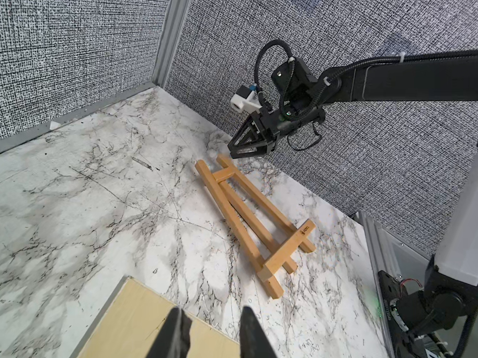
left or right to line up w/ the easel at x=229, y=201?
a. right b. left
a
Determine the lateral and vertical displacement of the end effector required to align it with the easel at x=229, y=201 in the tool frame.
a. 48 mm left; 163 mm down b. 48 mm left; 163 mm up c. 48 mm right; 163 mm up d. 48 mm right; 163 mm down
d
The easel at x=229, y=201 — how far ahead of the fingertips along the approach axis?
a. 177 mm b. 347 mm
b
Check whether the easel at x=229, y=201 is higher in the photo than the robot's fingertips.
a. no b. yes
b
